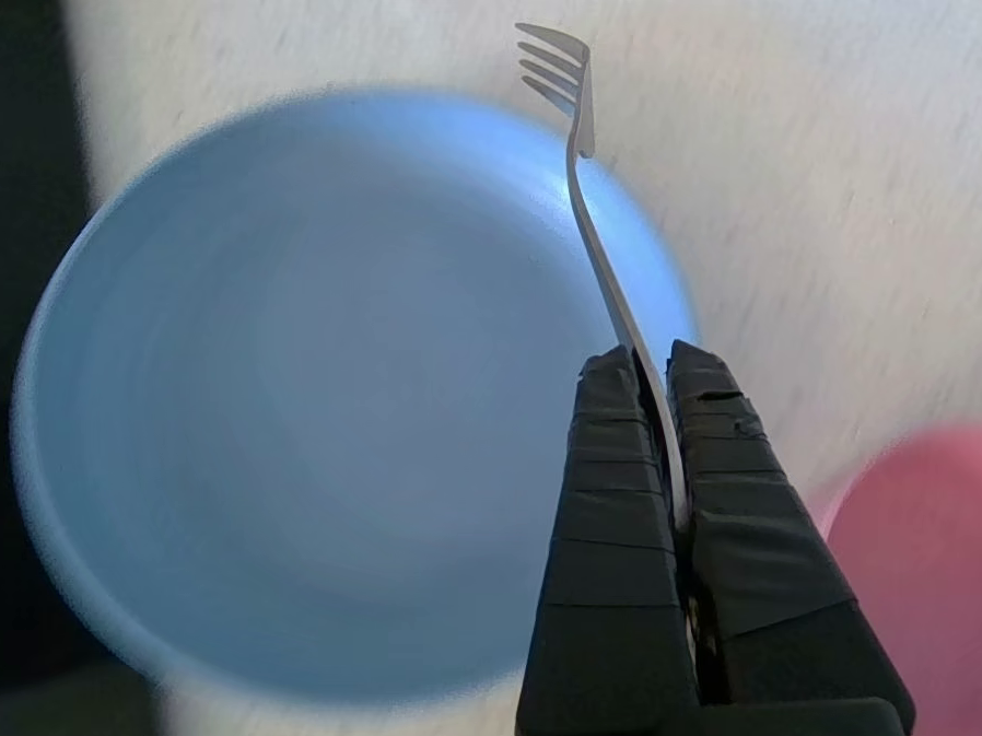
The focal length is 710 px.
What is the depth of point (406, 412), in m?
0.239
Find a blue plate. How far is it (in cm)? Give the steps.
Pixel: (282, 416)
Edges: (222, 688), (392, 91)
Apparent span = √((392 − 222)² + (688 − 91)²) = 621 px
Actual span ≈ 19.3 cm
Depth = focal length × actual span / apparent span = 710 × 19.3 / 621 = 22.1 cm
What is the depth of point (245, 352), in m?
0.234
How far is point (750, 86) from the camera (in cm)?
30.7
